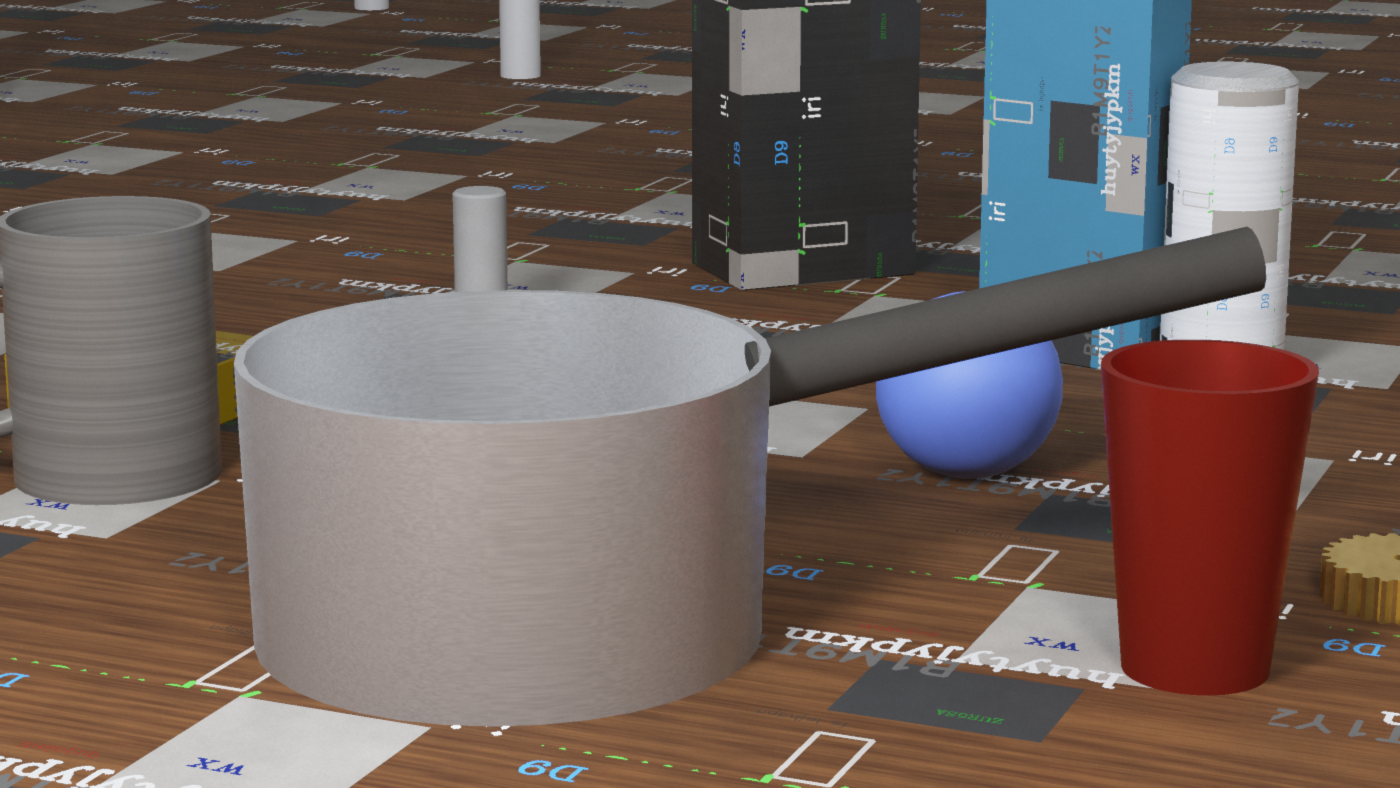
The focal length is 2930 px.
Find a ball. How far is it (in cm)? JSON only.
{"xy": [975, 411], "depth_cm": 108.7}
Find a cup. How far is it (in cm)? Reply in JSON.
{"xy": [1203, 505], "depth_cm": 88.2}
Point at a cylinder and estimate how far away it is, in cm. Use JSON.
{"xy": [480, 239], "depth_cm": 132.6}
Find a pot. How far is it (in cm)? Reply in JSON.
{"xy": [575, 509], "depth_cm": 86.4}
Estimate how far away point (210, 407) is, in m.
1.115
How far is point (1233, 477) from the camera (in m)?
0.879
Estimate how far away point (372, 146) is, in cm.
180.4
